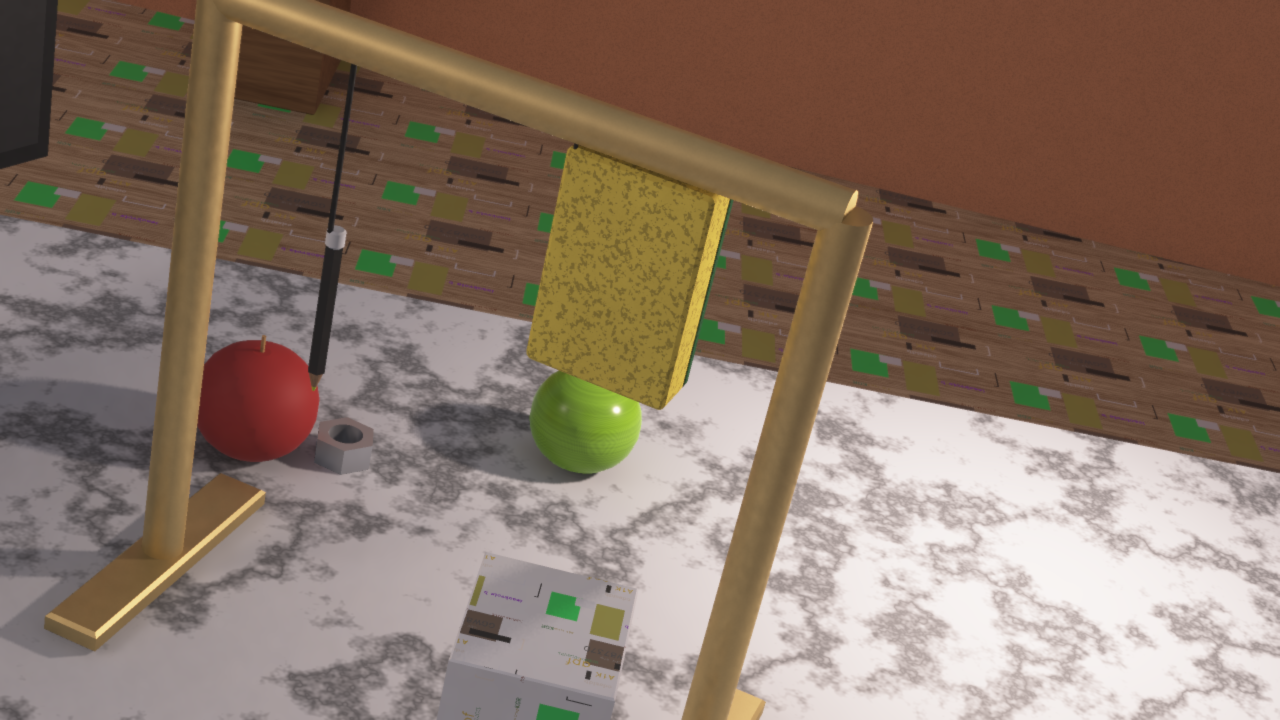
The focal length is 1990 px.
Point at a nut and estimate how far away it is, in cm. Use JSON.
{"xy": [344, 445], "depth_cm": 116.0}
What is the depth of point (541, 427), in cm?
119.2
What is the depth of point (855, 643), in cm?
112.4
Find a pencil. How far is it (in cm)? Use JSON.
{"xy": [326, 304], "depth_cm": 94.7}
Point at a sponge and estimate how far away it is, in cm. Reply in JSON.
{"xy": [626, 277], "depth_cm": 87.8}
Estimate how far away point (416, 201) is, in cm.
325.1
